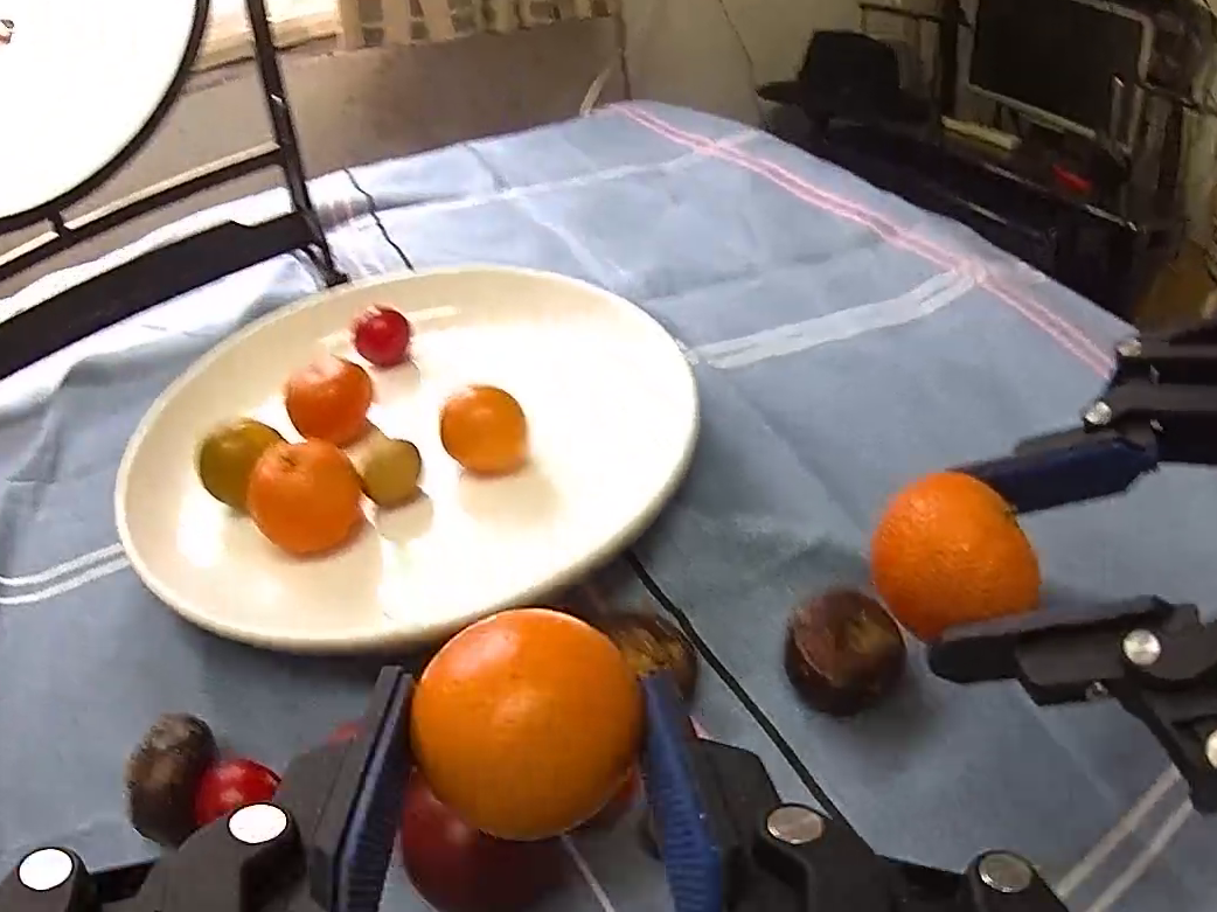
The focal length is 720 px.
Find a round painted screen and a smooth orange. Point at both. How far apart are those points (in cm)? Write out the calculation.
Round painted screen: at (4, 26), depth ≈ 28.1 cm
Smooth orange: at (519, 750), depth ≈ 9.9 cm
Difference across the image ≈ 47.0 cm
Depth difference = 28.1 − 9.9 = 18.2 cm
Distance = √(difference across the image² + depth difference²) = √(47.0² + 18.2²) = 50.4 cm
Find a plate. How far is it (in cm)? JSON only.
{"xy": [640, 361], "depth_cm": 32.1}
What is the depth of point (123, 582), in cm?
28.6
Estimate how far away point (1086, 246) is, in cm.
74.9
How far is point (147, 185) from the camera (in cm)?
94.3
